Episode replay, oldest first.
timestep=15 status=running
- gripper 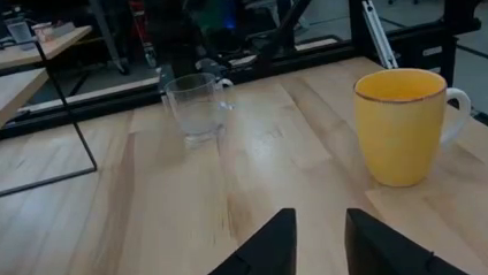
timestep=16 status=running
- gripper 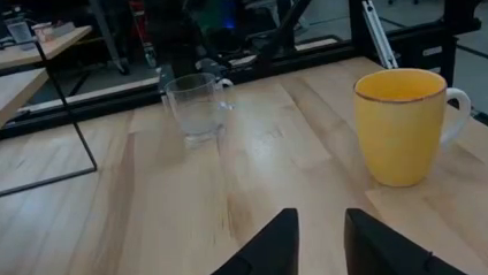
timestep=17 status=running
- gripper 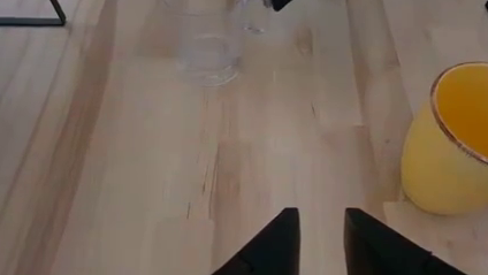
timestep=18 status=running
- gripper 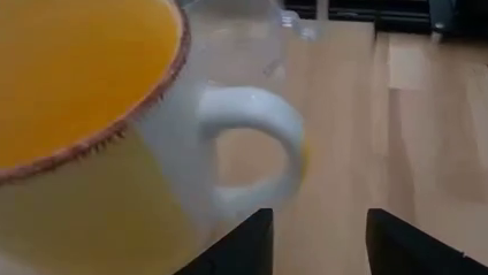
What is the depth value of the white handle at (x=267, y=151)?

About 39.4 cm.

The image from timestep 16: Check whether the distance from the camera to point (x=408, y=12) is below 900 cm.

Yep.

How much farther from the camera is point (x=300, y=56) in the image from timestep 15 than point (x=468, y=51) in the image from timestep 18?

34.7 cm.

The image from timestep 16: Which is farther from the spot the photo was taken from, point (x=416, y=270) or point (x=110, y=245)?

Point (x=110, y=245).

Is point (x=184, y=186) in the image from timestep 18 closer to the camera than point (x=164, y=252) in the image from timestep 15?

Yep.

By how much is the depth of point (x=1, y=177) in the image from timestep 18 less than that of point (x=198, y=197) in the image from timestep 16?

36.1 cm.

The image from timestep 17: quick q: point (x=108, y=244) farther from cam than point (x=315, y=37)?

Nope.

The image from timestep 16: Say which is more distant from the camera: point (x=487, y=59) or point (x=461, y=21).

Point (x=487, y=59).

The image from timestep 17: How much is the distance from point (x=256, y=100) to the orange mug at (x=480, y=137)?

About 20.1 cm.

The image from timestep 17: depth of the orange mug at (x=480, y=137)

About 27.3 cm.

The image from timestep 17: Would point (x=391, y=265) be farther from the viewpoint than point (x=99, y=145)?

Nope.

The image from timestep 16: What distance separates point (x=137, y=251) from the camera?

About 37.6 cm.

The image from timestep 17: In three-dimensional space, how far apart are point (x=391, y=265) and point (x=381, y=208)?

About 25.2 cm.

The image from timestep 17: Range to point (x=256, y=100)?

About 36.8 cm.

